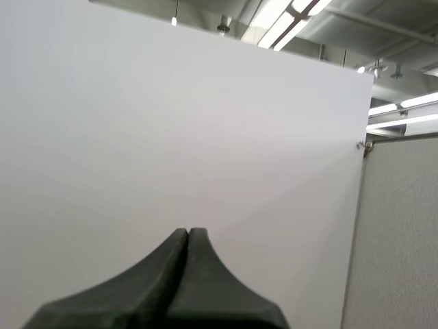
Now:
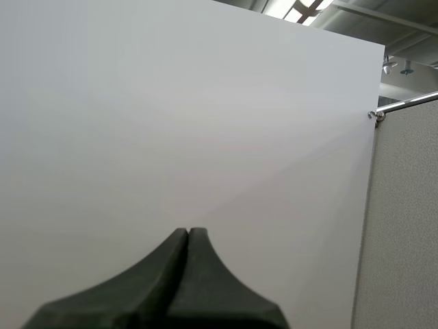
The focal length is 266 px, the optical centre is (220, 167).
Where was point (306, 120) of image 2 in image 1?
[294, 151]
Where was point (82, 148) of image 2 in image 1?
[63, 184]
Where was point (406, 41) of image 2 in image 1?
[397, 46]
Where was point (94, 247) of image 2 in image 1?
[76, 284]
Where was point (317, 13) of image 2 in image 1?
[309, 18]
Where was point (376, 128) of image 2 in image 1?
[365, 158]
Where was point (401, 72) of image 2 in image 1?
[391, 76]
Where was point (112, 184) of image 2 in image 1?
[95, 220]
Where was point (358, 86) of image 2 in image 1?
[347, 116]
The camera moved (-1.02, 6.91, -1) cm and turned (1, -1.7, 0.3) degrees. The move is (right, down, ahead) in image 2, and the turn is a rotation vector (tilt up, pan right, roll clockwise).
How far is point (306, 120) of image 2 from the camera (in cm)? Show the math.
In image 1: (294, 151)
Lens distortion: small
Without the rotation = (294, 151) rotated by (-1, 1.7, -0.3) degrees = (302, 155)
Shift in y = 155 - 120 = 35 px
Pixels from centre = 155 - 167 = -12 px
Depth = (focal length × move down - pixels from centre × move ahead) / shift = (266 × 6.91 - (-12) × (-1)) / 35 = (1838.06 - 12) / 35 = 1826.06 / 35 = 52.2 cm
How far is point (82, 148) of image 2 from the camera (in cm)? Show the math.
In image 1: (63, 184)
Lens distortion: small
Without the rotation = (63, 184) rotated by (-1, 1.7, -0.3) degrees = (73, 189)
Shift in y = 189 - 148 = 41 px
Pixels from centre = 189 - 167 = 22 px
Depth = (focal length × move down - pixels from centre × move ahead) / shift = (266 × 6.91 - 22 × (-1)) / 41 = (1838.06 - (-22)) / 41 = 1860.06 / 41 = 45.4 cm
